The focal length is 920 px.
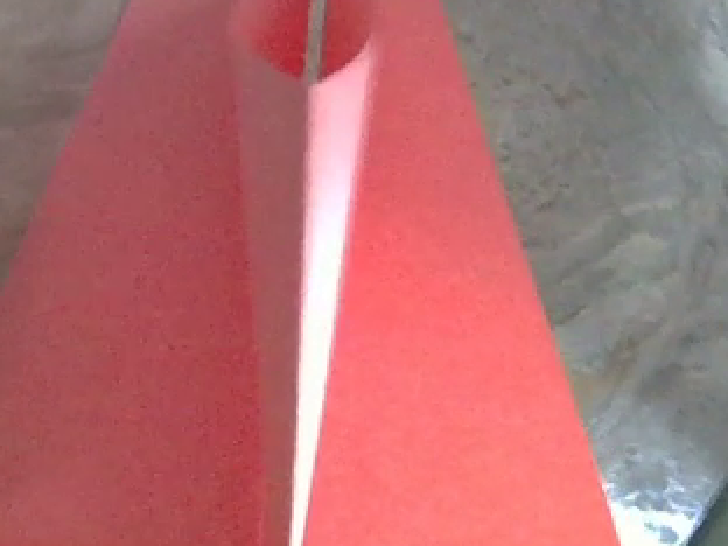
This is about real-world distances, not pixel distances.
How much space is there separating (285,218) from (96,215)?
2.3cm

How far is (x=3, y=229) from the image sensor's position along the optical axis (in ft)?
0.336

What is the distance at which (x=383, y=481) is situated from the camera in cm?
11.3

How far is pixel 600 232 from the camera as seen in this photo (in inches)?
8.33

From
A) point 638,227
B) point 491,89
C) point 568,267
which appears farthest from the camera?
point 638,227

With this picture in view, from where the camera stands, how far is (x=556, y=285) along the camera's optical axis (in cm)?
20.0

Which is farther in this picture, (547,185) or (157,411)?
(547,185)

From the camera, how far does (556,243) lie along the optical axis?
198 mm

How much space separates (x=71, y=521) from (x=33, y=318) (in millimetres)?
24

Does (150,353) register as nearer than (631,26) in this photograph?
Yes

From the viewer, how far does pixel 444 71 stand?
13.4cm

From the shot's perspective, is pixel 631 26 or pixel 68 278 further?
pixel 631 26

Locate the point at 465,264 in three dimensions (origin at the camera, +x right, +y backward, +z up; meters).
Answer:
(0.013, -0.122, 0.001)

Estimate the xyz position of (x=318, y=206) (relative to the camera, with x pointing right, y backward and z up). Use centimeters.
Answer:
(-0.6, -11.5, 0.8)

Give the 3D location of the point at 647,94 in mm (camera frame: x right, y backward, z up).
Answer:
(64, -220, 41)

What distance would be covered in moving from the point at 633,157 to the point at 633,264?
26 millimetres

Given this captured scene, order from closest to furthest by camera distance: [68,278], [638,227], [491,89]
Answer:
[68,278], [491,89], [638,227]

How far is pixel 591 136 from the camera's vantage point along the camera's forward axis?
0.203 metres

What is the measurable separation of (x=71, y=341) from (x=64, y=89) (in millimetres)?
30

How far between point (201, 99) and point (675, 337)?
0.175 meters

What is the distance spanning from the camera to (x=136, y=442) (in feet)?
0.347

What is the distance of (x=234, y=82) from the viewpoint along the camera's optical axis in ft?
0.386

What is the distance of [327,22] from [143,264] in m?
0.046
